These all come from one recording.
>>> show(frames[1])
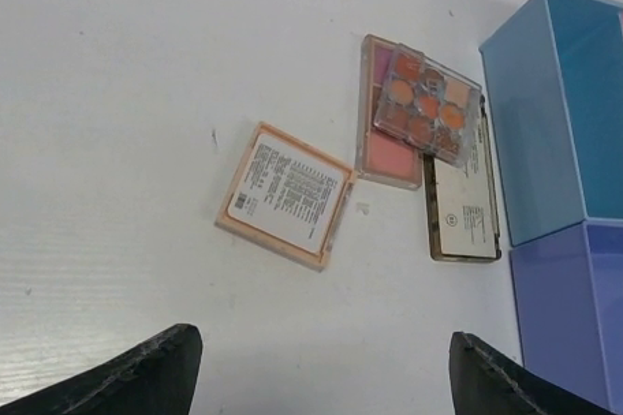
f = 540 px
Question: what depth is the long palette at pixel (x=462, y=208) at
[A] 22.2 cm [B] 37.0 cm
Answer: B

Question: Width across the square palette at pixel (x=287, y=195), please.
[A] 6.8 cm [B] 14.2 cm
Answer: A

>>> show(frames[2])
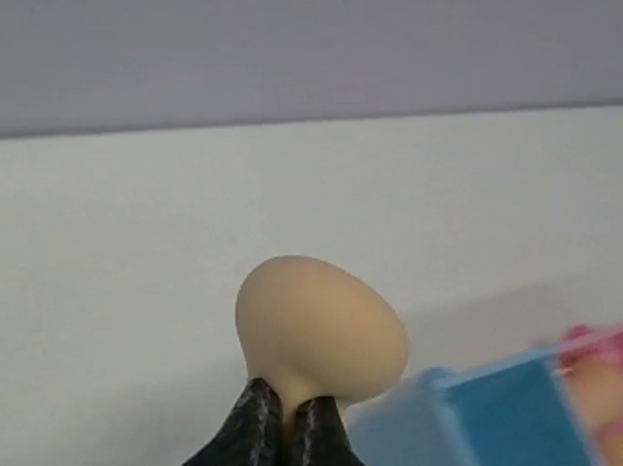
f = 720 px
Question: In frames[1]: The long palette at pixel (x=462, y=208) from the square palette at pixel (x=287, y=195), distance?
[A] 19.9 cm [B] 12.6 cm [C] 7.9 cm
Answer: B

